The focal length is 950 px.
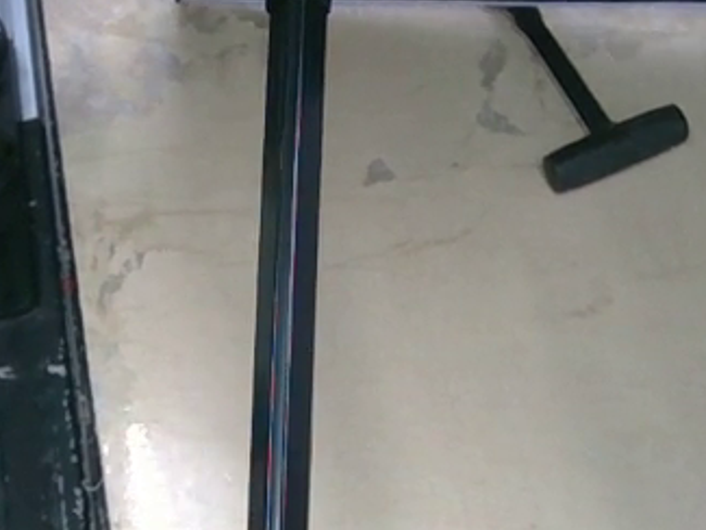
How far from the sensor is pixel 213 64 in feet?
1.913

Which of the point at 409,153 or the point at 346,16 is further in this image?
the point at 346,16

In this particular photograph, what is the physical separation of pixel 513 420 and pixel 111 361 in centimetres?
21.5

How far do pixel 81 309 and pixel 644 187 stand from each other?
1.018 feet

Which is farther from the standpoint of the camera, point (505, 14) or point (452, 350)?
point (505, 14)

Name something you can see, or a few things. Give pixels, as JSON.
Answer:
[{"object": "shaft", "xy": [285, 257]}]

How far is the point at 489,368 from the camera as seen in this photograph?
475 mm

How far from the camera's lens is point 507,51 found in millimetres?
558

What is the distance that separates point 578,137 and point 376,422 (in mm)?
191

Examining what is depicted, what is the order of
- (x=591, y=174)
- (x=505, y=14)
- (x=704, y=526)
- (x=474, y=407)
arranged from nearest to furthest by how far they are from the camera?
(x=704, y=526) → (x=474, y=407) → (x=591, y=174) → (x=505, y=14)

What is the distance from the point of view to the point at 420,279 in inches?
19.75

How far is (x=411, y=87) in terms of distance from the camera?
0.556 meters

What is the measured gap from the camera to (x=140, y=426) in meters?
0.486

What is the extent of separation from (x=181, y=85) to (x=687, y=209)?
0.977 feet

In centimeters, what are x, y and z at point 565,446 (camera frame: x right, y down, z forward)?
(10.1, 8.7, 45.3)

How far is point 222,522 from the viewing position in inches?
18.01

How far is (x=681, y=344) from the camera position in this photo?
46.8cm

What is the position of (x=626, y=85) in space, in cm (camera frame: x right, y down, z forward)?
(14.8, -9.7, 53.7)
